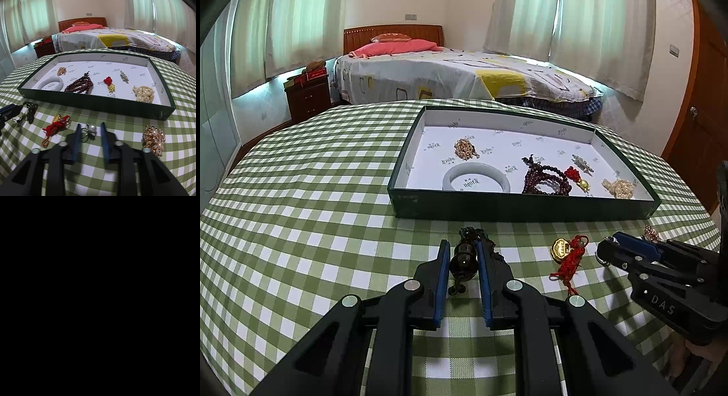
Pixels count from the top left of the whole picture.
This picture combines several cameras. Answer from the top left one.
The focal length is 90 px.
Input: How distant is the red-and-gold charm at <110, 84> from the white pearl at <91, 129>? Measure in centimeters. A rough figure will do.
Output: Approximately 11 centimeters
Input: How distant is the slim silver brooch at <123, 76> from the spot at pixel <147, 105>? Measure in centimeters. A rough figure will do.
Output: Approximately 11 centimeters
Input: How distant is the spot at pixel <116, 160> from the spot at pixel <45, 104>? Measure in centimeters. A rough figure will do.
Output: Approximately 17 centimeters
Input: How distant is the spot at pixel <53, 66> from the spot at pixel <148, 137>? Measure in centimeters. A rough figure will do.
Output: Approximately 35 centimeters
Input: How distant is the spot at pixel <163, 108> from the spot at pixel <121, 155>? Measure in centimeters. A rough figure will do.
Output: Approximately 9 centimeters
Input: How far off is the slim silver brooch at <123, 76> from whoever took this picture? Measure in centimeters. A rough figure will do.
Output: Approximately 21 centimeters
